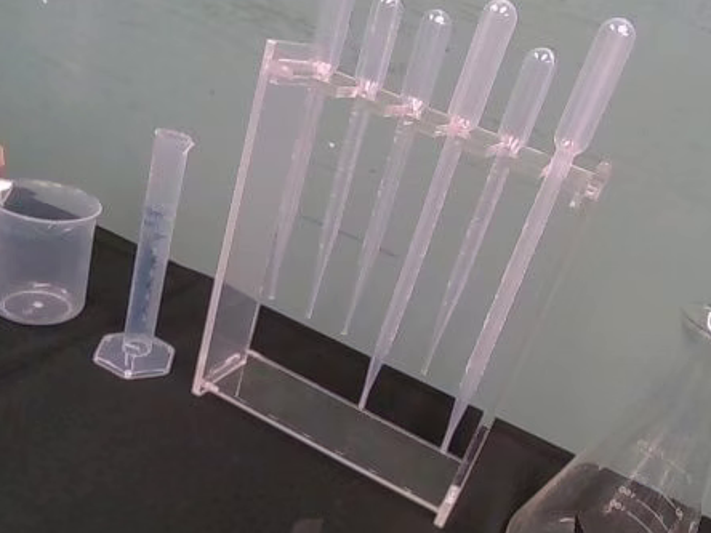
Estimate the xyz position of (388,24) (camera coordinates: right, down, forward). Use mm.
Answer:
(14, -101, 273)

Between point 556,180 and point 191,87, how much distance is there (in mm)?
586

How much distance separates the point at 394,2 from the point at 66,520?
0.253 m

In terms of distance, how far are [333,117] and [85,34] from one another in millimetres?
335

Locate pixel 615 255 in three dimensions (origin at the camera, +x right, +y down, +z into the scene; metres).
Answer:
(0.248, -0.011, 0.583)

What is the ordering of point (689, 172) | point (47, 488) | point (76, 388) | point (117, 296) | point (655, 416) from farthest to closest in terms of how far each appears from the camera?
point (689, 172)
point (117, 296)
point (76, 388)
point (47, 488)
point (655, 416)

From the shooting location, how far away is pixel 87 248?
0.367m

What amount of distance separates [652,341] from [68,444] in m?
0.508

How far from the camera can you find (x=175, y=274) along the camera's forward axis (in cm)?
46.9

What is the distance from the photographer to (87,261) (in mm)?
373

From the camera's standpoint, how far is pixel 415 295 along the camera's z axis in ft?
2.108

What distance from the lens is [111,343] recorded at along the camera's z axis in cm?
36.7

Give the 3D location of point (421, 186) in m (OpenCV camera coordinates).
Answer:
(0.070, -0.083, 0.663)

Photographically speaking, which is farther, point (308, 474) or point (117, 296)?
point (117, 296)

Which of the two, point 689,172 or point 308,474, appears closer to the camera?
point 308,474

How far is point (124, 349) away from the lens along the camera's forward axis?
0.361 meters

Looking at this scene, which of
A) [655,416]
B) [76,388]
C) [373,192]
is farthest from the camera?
[373,192]

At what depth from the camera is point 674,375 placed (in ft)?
0.803

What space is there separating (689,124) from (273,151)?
15.99 inches

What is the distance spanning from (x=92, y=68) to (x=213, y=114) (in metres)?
0.176

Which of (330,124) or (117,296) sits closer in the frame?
(117,296)

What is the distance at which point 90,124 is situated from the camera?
2.724 feet

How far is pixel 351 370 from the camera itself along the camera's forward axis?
1.352ft
